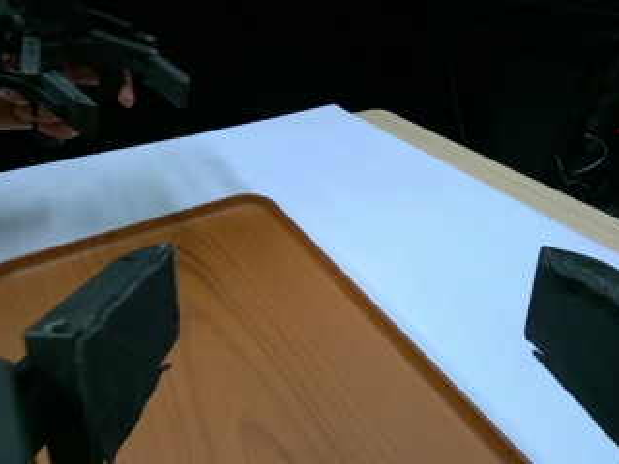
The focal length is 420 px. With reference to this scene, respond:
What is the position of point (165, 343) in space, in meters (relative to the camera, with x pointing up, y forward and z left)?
(-0.023, 0.086, 0.030)

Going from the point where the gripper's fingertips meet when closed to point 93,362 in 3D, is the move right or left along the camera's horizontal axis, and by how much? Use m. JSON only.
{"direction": "left", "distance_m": 0.041}

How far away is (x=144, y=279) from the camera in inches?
3.00

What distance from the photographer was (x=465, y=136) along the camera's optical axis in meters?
1.555

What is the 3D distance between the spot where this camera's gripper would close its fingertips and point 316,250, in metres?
0.256

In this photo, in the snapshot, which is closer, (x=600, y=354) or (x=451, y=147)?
(x=600, y=354)

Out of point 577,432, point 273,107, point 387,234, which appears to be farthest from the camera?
point 273,107

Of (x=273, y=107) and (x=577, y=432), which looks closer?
(x=577, y=432)

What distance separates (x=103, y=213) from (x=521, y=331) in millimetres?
404

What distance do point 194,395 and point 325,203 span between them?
0.807 feet

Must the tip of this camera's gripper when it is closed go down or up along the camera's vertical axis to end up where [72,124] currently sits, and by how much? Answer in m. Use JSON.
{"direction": "up", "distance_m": 0.075}

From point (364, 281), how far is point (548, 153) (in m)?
1.325

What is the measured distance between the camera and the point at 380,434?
9.48 inches

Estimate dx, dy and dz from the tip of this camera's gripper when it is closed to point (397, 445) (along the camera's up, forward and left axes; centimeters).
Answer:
(-11.4, 12.3, -4.0)

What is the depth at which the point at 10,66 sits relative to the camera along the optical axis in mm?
292

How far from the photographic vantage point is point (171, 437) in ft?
0.790

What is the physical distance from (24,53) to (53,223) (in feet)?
0.648

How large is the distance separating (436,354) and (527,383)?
0.058 meters

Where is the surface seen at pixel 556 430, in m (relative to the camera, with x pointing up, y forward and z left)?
(-0.115, 0.242, -0.144)

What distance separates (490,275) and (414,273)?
63 millimetres

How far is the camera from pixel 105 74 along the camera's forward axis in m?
0.331

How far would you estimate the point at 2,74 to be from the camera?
0.877ft

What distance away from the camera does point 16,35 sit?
0.956ft

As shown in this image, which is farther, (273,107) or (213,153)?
(273,107)

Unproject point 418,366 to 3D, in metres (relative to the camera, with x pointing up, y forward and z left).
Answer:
(-0.088, 0.276, -0.072)

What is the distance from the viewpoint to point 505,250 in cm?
38.2

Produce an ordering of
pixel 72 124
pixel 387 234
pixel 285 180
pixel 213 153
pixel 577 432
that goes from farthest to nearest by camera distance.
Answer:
pixel 213 153, pixel 285 180, pixel 387 234, pixel 72 124, pixel 577 432
